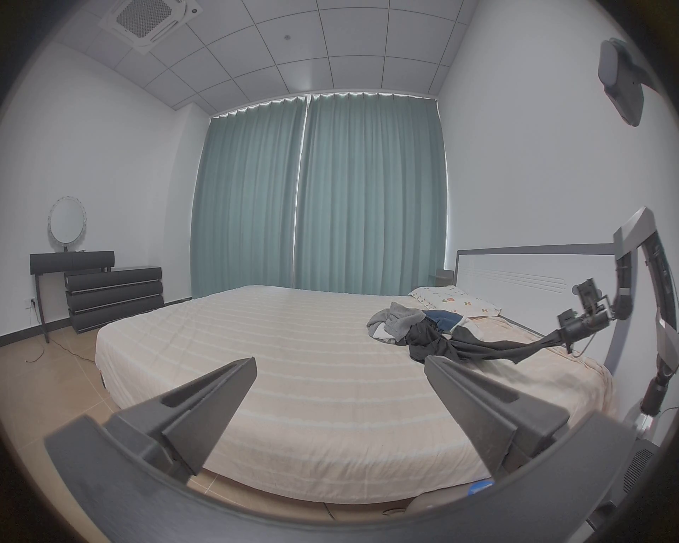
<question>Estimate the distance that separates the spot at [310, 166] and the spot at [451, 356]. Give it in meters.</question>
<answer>Around 2.172 m, point to point.</answer>
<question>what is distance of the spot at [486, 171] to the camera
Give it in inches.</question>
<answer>Somewhere near 41.4 in.</answer>
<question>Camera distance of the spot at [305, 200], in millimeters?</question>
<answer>The depth is 1967 mm.</answer>
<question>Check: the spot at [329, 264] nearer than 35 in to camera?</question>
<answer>no</answer>
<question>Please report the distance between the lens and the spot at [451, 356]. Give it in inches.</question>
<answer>The camera is 19.7 in from the spot at [451, 356].</answer>
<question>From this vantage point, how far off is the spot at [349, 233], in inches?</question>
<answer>I'd estimate 76.7 in.</answer>
